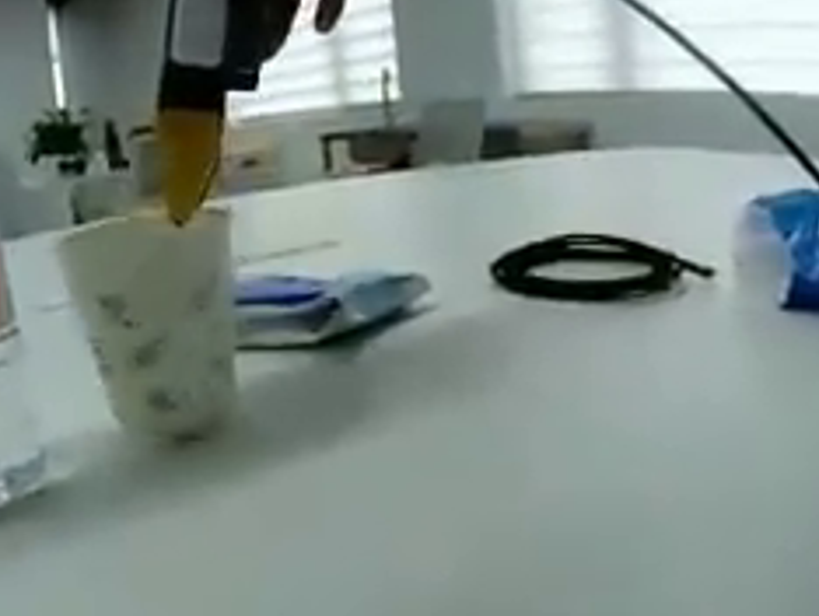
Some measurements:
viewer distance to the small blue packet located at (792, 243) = 15.0 in.
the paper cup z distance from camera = 10.4 in.
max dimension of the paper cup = 3.5 in.
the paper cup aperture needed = 2.2 in.
